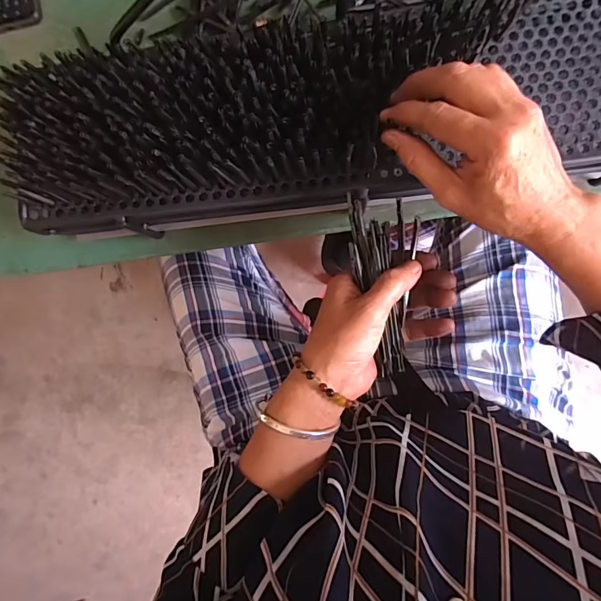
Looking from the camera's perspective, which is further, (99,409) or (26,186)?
(99,409)

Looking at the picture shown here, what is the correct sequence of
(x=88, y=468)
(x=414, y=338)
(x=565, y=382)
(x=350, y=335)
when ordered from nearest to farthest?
1. (x=350, y=335)
2. (x=414, y=338)
3. (x=565, y=382)
4. (x=88, y=468)

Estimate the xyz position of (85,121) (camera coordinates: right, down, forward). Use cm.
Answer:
(-16.9, -14.2, 31.2)

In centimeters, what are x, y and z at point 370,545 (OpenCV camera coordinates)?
(4.0, 14.0, 24.9)

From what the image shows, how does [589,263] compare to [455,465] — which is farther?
[455,465]

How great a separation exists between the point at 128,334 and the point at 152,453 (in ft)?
1.08

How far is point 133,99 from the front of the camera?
306 mm

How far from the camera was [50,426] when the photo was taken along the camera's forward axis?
117.1 centimetres

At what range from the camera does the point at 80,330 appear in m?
1.10

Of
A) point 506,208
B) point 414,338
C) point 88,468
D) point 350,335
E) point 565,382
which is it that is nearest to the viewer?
point 506,208

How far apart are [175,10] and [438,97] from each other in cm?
34.4

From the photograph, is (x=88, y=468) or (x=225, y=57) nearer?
(x=225, y=57)

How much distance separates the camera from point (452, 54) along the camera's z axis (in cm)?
27.8

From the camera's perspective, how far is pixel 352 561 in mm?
238

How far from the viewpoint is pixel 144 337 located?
3.621ft

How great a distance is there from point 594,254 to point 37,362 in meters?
1.27

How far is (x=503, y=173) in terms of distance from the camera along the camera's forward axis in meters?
0.23

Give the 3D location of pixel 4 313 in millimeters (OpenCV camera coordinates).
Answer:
(-786, 28, 1092)

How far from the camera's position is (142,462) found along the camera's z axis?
3.741 ft

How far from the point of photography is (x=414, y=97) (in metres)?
0.25

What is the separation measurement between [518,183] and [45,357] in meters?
1.23

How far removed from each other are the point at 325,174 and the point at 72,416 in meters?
1.13

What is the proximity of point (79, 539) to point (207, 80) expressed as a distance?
4.333 feet
